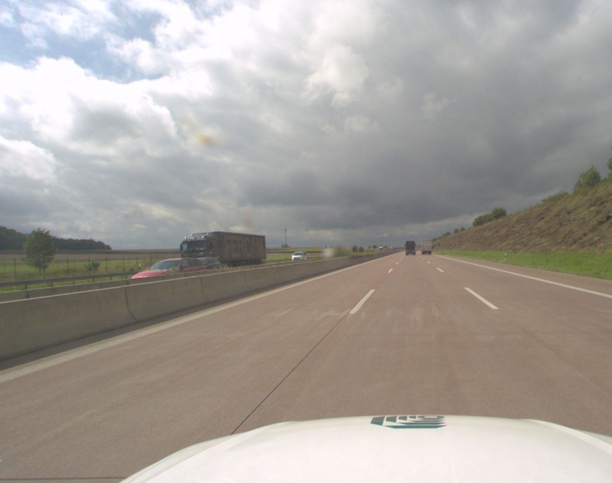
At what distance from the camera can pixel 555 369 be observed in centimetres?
503

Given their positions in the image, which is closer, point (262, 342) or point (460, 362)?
point (460, 362)

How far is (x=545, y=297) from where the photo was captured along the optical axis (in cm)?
1214

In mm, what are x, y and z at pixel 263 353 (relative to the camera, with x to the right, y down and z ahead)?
(-553, 1649, 6983)

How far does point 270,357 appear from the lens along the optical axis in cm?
665

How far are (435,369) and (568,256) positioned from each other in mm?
34174

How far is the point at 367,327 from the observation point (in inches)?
339

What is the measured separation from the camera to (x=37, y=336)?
27.2 ft

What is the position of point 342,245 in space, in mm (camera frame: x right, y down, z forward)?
(4139, 427, 47705)

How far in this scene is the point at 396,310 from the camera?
35.3 feet

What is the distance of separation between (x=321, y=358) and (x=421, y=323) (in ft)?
10.5

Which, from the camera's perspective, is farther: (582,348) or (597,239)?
(597,239)

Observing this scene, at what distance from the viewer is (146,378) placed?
5.99 metres

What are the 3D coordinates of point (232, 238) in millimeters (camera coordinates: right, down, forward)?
(-6834, -266, 48190)

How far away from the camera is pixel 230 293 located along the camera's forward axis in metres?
15.8

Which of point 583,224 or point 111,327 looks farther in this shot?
point 583,224

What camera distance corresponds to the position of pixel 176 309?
40.4ft

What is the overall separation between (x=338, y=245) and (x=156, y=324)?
125 ft

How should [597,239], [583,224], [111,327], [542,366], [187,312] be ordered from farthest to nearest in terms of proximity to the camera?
1. [583,224]
2. [597,239]
3. [187,312]
4. [111,327]
5. [542,366]

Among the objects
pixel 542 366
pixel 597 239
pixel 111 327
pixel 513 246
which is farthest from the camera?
pixel 513 246

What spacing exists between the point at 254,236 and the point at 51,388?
160 ft

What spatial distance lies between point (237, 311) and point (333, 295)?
12.7 ft

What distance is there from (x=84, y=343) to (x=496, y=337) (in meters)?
7.03
